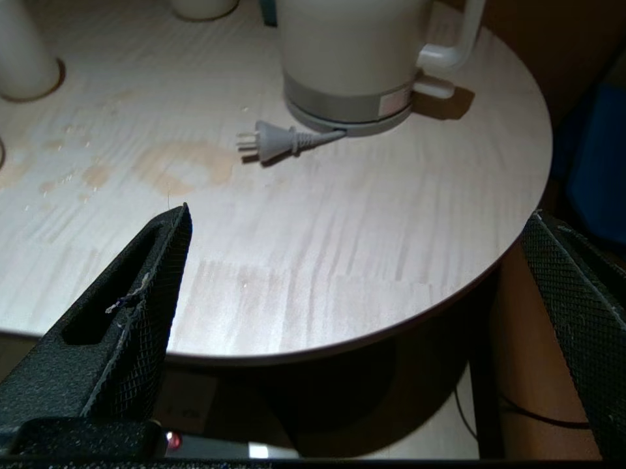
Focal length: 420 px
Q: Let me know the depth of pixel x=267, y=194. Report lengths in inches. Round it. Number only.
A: 15
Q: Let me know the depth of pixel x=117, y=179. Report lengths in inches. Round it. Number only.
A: 16
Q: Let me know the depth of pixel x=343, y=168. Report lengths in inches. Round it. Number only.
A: 15
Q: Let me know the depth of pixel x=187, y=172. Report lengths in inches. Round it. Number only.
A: 16
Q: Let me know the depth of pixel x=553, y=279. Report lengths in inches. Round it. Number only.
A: 4
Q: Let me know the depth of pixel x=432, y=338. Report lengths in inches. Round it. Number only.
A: 40
